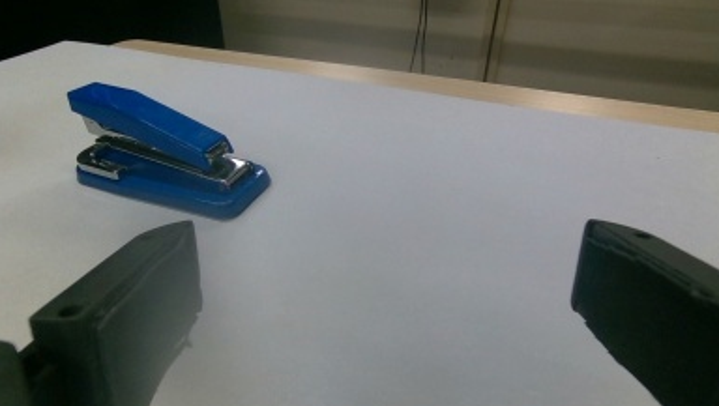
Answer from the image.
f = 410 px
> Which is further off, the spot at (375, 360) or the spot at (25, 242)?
spot at (25, 242)
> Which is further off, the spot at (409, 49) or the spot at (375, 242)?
spot at (409, 49)
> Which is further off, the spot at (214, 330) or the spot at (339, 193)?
spot at (339, 193)
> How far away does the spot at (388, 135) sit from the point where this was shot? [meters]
0.317
